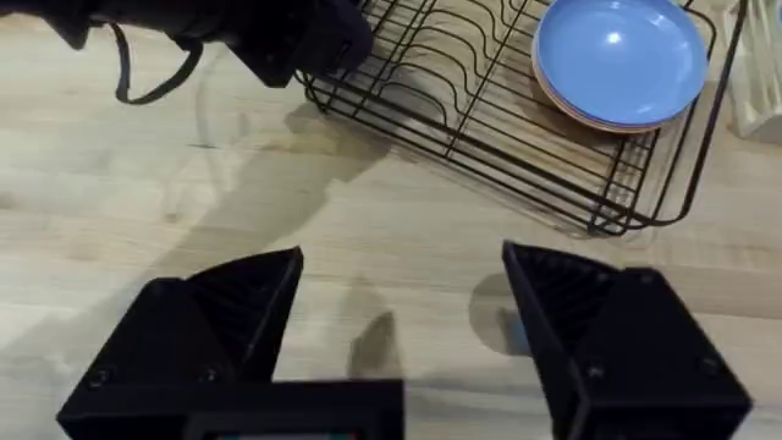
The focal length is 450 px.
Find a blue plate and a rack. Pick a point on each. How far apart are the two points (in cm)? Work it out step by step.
Blue plate: pixel (623, 65), depth ≈ 48.8 cm
Rack: pixel (444, 91), depth ≈ 51.2 cm
Difference in the image plane ≈ 19.5 cm
Depth difference = 51.2 − 48.8 = 2.4 cm
Total distance = √(difference in the image plane² + depth difference²) = √(19.5² + 2.4²) = 19.6 cm
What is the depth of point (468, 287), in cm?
43.6
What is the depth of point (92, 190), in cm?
46.8
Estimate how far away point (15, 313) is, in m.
0.42
